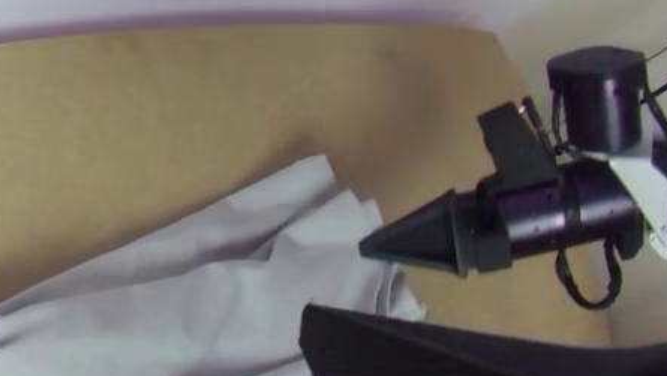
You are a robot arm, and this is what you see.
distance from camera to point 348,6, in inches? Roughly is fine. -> 23
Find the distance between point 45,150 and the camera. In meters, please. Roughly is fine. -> 0.32
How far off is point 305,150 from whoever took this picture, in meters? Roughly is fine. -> 0.46
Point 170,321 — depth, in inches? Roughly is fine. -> 13
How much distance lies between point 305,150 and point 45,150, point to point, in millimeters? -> 222
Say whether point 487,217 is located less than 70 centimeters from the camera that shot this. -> yes
